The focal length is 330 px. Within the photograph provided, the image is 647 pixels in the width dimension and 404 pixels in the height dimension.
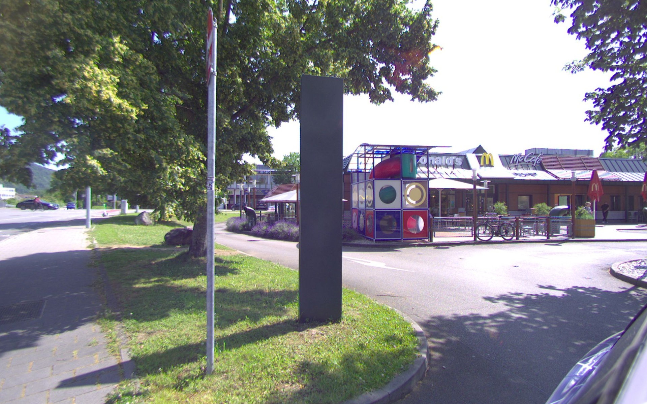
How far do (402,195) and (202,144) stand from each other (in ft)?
33.4

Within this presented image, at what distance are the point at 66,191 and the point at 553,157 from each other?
105ft

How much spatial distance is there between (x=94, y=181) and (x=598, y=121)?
9.56 metres

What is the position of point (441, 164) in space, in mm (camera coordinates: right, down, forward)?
(9158, -2464, 25091)

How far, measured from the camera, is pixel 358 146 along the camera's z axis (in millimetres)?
15557

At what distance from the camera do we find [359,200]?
1586 centimetres

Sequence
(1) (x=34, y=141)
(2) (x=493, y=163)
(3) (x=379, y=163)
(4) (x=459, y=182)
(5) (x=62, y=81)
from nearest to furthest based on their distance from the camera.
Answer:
(5) (x=62, y=81) < (1) (x=34, y=141) < (3) (x=379, y=163) < (4) (x=459, y=182) < (2) (x=493, y=163)

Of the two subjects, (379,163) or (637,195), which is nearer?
(379,163)

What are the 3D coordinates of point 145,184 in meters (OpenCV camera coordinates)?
(-2.42, -0.18, 4.65)

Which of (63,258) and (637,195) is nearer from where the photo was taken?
(63,258)

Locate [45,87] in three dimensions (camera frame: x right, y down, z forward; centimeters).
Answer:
(-279, -109, 341)

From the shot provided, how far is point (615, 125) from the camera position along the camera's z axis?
23.3 feet

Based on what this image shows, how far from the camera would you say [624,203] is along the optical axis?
2804 cm

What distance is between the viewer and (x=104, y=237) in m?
11.7

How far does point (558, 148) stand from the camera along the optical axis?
29860 millimetres

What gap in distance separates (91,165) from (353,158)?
46.1 ft

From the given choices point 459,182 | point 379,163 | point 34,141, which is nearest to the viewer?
point 34,141

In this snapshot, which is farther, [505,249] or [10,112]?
[505,249]

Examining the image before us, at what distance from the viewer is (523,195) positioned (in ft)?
92.0

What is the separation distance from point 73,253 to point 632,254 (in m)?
16.8

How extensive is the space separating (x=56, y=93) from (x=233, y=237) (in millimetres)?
13691

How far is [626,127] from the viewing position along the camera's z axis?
6.94 meters

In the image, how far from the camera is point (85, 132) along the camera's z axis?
3.65 metres
